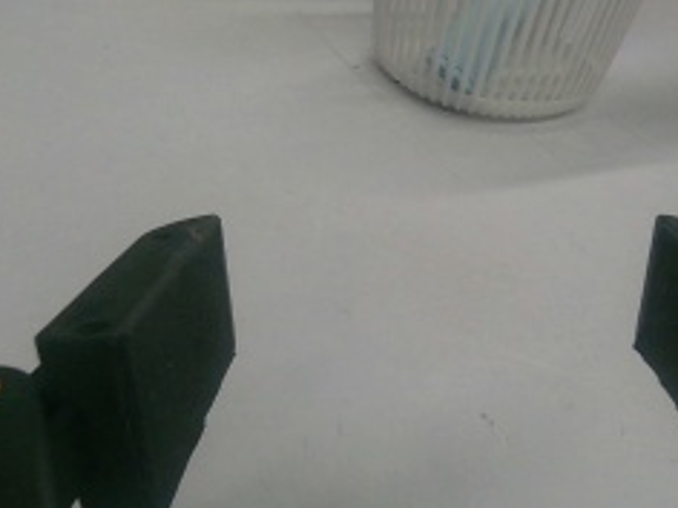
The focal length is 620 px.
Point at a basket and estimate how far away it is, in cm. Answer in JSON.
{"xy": [507, 30], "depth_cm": 26.9}
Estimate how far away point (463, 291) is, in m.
0.21
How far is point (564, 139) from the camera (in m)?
0.30
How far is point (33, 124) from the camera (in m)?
0.23
